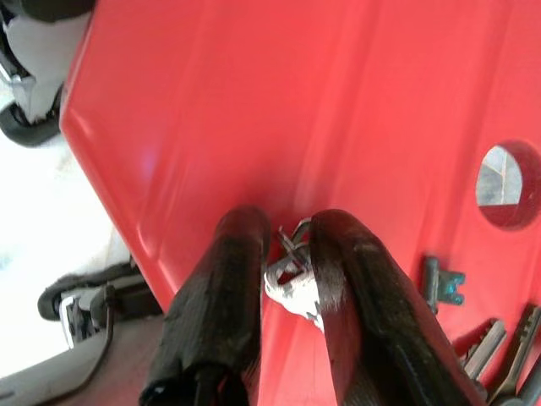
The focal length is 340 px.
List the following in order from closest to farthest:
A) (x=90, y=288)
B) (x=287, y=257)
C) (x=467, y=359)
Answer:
(x=287, y=257) < (x=467, y=359) < (x=90, y=288)

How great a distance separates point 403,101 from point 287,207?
0.061m

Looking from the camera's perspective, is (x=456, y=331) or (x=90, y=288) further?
(x=90, y=288)

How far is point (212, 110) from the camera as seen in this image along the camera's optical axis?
111 millimetres

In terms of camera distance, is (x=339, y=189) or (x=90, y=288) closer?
(x=339, y=189)

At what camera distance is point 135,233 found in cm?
10.9

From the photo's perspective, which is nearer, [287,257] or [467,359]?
[287,257]

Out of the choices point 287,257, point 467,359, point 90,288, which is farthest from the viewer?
point 90,288

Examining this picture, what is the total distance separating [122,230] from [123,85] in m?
0.047

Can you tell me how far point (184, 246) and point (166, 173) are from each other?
0.024m

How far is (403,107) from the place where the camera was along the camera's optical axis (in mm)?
126

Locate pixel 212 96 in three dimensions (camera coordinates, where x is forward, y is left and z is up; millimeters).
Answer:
(111, 19, 34)

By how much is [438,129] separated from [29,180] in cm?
59.2

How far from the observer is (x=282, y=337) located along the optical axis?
10.9 centimetres

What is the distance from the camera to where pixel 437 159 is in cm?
13.0

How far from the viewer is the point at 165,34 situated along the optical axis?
10.9 centimetres

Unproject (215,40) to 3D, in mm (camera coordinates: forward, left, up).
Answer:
(111, 18, 52)

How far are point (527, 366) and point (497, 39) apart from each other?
0.134m

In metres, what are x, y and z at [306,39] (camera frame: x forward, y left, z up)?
(0.118, -0.013, 0.056)

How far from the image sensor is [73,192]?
53.1 cm

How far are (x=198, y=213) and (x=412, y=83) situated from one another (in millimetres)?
94

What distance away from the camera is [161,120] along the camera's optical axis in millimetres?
109

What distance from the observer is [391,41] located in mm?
129
